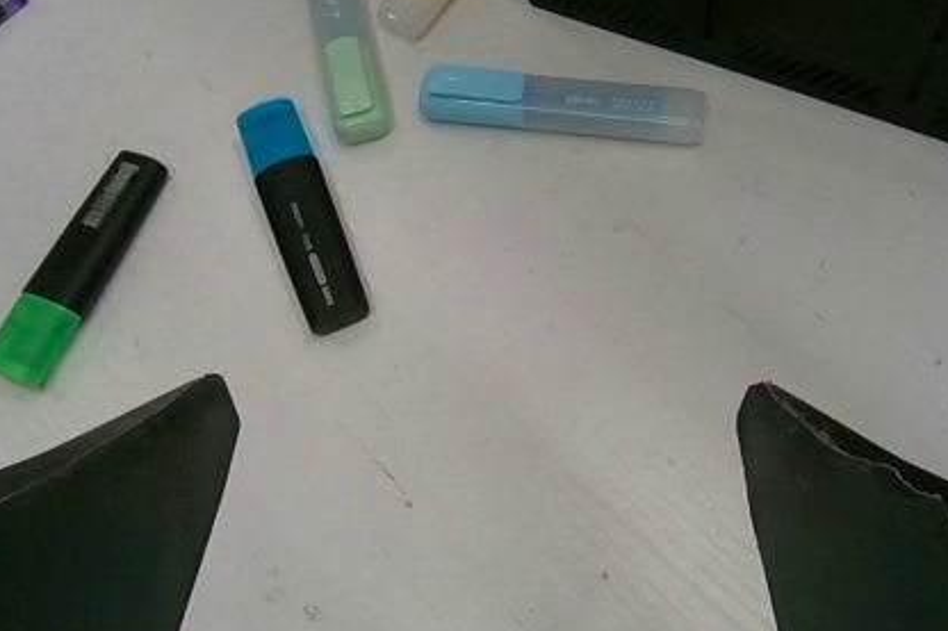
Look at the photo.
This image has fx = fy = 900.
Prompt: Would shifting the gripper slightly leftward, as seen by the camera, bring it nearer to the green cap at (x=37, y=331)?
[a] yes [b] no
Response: [a]

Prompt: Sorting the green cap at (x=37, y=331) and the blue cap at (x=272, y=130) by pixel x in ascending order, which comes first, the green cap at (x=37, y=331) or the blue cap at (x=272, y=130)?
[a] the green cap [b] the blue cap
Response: [a]

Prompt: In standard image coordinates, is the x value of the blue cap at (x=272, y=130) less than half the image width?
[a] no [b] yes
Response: [b]

